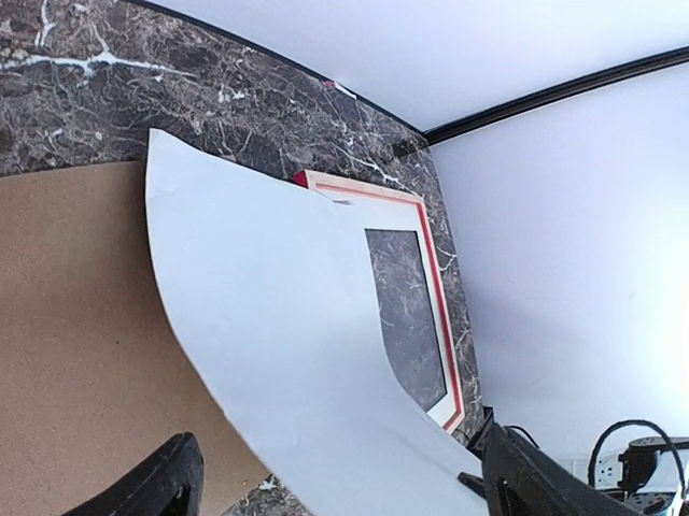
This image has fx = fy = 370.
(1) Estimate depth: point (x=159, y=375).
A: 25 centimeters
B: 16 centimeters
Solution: A
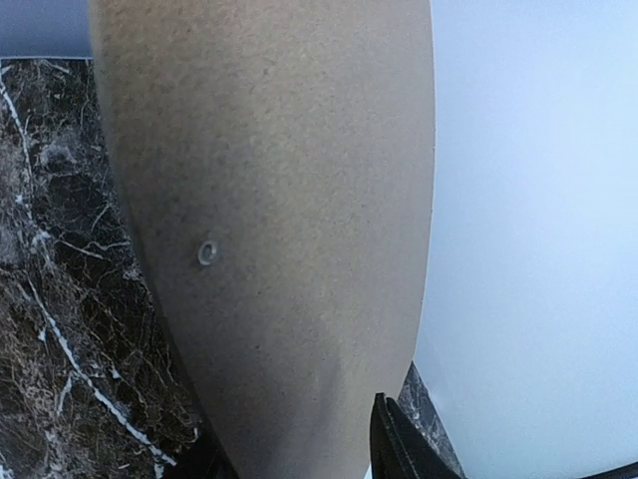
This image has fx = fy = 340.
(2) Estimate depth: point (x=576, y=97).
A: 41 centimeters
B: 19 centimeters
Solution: A
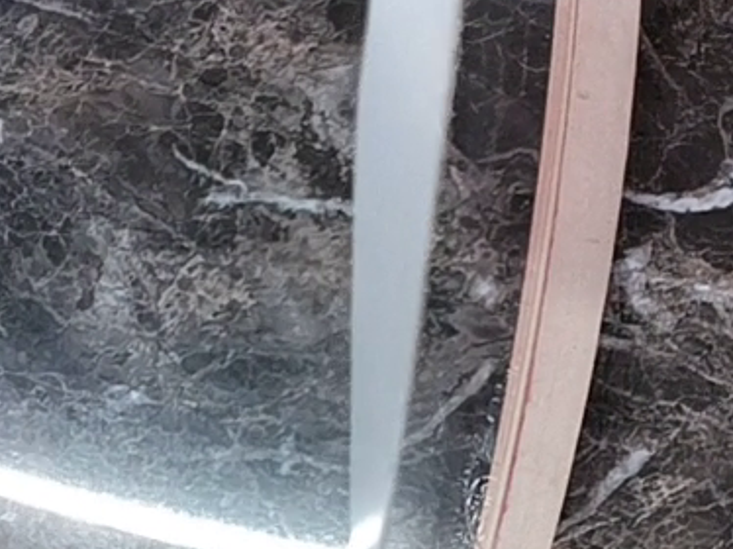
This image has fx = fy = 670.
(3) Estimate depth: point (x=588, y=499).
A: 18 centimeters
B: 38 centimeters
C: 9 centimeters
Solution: A
